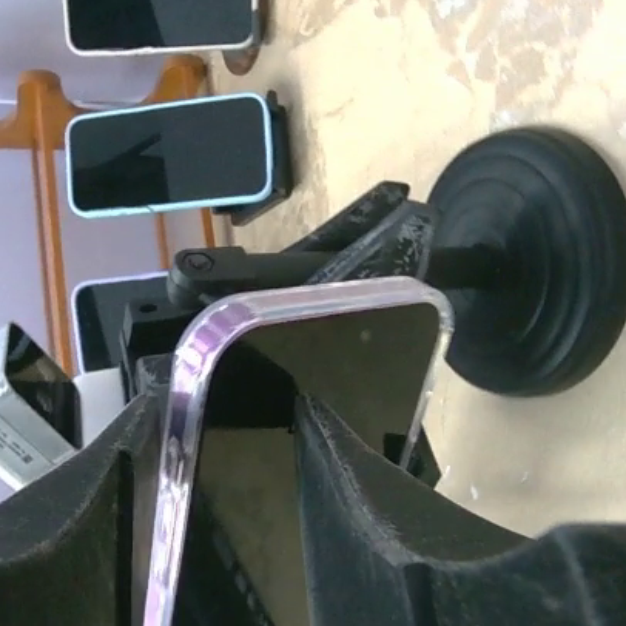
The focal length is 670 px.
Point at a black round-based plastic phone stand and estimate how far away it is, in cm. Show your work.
Position in the image: (528, 198)
Edge pixels: (520, 128), (553, 391)
Size in pixels = sqrt((553 - 520)^2 + (391 - 128)^2) = 265 px
Real size ≈ 10.4 cm
Distance = focal length * real size / size in pixels = 670 * 10.4 / 265 = 26.3 cm
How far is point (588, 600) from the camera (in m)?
0.032
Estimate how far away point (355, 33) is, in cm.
39.4
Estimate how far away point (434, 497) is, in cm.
8.9
